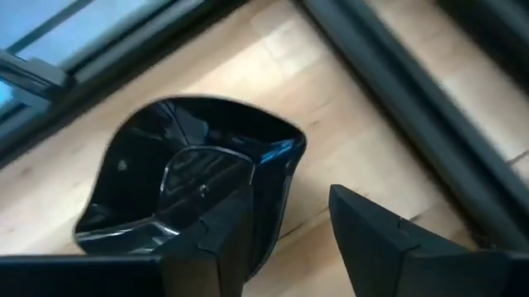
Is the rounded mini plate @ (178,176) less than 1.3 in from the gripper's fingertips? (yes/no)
No

